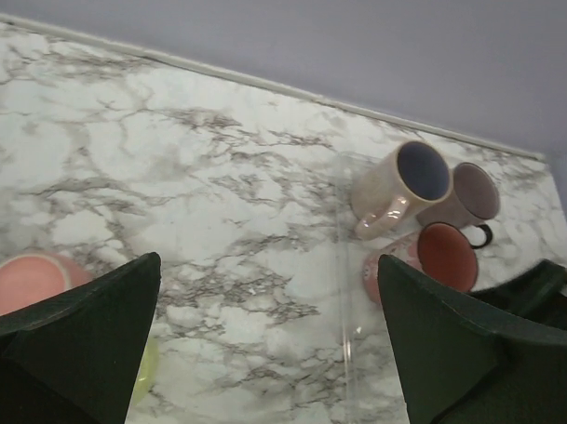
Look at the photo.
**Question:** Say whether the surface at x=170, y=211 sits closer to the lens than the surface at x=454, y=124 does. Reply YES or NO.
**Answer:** YES

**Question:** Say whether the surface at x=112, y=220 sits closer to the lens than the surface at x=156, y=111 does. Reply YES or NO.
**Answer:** YES

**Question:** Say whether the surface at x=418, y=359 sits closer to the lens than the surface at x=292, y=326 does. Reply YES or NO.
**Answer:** YES

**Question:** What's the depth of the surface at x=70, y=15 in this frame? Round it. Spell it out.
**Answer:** eighteen inches

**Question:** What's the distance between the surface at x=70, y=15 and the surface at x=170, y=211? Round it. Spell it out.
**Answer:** eleven inches

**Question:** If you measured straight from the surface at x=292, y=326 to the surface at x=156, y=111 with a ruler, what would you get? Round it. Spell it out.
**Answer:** thirteen inches

